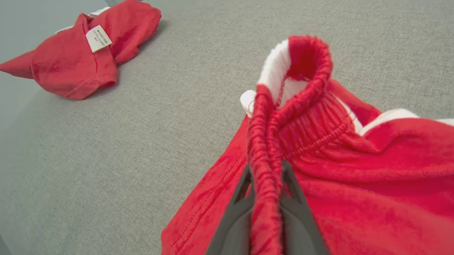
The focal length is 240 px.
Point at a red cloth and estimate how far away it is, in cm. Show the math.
Pixel: (73, 71)
Opposite edges: (40, 85), (159, 11)
Size in the image = √((159 − 40)² + (85 − 11)²) = 140 px
True size ≈ 19.1 cm
Distance from the camera = focal length × true size ÷ size in the image = 240 × 19.1 ÷ 140 = 32.7 cm
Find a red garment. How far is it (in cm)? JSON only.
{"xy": [405, 186], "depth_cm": 12.8}
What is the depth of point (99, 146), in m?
0.264
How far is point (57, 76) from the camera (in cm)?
30.8
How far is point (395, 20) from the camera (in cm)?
24.3
